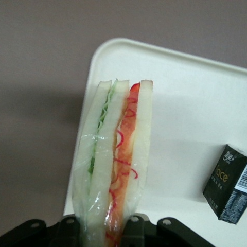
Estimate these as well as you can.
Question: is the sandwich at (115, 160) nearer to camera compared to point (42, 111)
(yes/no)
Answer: yes

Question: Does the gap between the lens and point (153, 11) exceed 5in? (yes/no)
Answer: yes

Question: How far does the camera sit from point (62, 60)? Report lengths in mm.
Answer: 240mm

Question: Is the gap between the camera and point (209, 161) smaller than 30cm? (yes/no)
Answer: yes

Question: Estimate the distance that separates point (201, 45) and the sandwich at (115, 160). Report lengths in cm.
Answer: 17.7cm

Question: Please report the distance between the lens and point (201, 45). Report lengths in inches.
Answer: 9.0in

